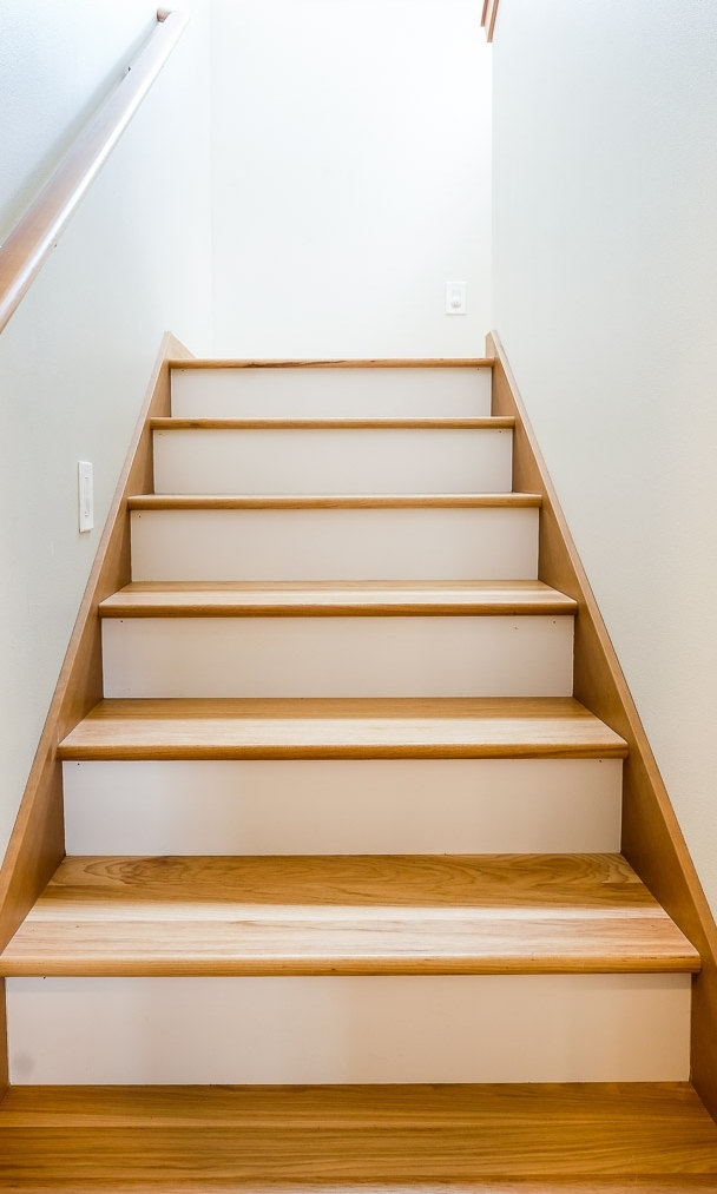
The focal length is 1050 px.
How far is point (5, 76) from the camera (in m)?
1.644
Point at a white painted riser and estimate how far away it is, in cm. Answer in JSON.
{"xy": [340, 806], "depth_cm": 178.3}
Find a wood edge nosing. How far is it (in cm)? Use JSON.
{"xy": [340, 500], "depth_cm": 225.9}
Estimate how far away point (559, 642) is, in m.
2.045
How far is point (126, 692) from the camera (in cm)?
205.7
